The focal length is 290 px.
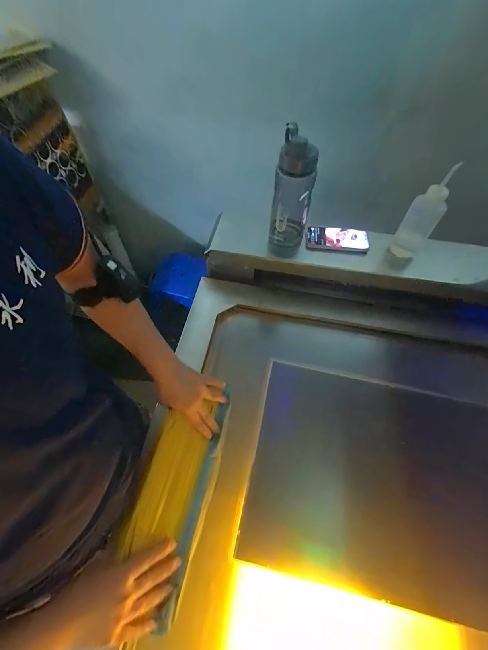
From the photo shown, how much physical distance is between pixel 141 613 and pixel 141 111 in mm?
1259

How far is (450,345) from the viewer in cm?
75.1

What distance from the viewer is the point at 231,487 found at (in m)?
0.571

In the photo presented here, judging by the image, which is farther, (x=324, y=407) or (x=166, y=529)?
(x=324, y=407)

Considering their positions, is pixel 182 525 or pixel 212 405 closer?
pixel 182 525

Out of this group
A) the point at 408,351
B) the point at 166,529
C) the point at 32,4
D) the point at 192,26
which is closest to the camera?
the point at 166,529

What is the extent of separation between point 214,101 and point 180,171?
40.0 cm

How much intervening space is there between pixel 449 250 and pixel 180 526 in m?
0.967

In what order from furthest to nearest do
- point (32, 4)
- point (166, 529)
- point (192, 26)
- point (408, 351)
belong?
point (32, 4)
point (408, 351)
point (192, 26)
point (166, 529)

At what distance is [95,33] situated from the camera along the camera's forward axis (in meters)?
0.788

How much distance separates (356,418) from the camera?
66.3 cm

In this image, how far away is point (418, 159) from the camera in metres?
0.765

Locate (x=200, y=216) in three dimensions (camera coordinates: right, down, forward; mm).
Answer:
(-197, -495, 1319)

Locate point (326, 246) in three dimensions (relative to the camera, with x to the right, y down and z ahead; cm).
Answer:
(21.8, -20.7, 75.9)

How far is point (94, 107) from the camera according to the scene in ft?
3.574

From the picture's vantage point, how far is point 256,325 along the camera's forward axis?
30.63 inches

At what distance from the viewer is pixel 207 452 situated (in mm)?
560

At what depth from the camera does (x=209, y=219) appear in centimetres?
128.8

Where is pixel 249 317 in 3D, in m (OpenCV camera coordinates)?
(0.016, -0.020, 0.786)

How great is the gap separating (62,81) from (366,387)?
1445mm

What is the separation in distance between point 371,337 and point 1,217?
786 millimetres

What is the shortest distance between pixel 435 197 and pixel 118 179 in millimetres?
1272

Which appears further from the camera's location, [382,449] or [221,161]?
[221,161]
